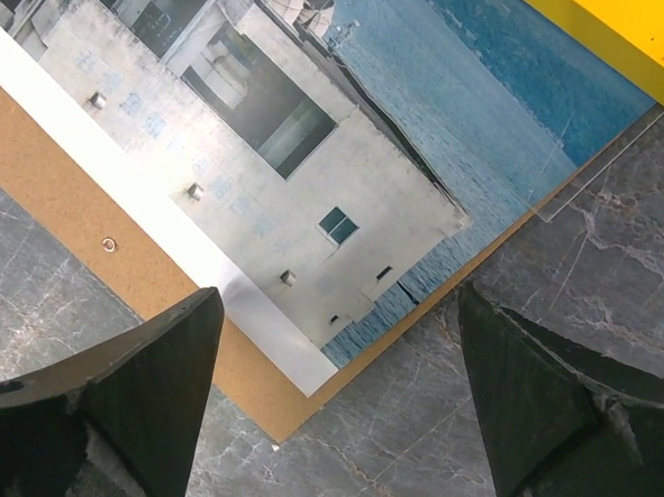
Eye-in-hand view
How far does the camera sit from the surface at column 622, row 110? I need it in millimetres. 128 millimeters
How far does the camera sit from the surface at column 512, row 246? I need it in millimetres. 147 millimeters
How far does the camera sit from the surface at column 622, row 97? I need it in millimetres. 127 millimeters
